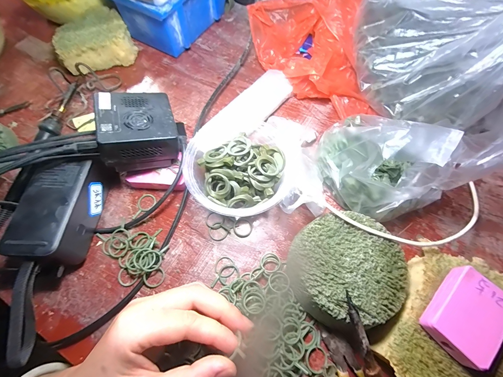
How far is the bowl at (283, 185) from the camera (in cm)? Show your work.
Edges: (183, 165), (296, 164)
True size ≈ 13.1 cm
Size in the image = √((296 - 183)² + (165 - 164)²) = 113 px
Focal length ≈ 240 px
Depth = focal length · true size / size in the image = 240 · 13.1 / 113 = 27.8 cm
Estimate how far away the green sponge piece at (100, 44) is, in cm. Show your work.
Edges: (59, 61), (126, 26)
True size ≈ 11.8 cm
Size in the image = √((126 - 59)² + (61 - 26)²) = 76 px
Depth = focal length · true size / size in the image = 240 · 11.8 / 76 = 37.3 cm
